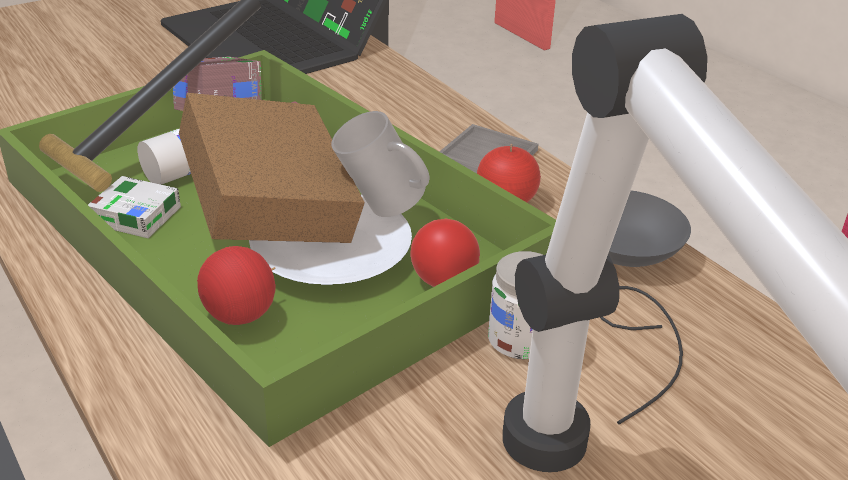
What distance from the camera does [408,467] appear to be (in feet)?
2.850

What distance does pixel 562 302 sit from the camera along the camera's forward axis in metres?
0.759

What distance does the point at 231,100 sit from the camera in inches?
46.56

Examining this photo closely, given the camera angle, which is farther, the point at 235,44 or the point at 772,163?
the point at 235,44

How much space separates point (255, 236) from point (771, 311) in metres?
0.581

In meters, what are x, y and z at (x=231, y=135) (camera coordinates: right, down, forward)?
(-0.224, -0.122, 1.117)

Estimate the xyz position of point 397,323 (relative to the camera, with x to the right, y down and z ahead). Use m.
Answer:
(-0.026, 0.081, 0.931)

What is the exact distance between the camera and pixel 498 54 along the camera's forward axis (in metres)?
3.735

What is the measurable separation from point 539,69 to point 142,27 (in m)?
2.191

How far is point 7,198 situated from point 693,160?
3.144 ft

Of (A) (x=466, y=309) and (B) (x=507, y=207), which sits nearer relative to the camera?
(A) (x=466, y=309)

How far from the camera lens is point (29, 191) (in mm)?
1188

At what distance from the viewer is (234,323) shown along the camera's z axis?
99.4cm

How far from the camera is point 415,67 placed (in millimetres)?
1564

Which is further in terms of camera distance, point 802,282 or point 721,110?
point 721,110

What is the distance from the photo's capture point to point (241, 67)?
1304 millimetres

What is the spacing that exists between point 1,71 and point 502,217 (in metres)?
0.884
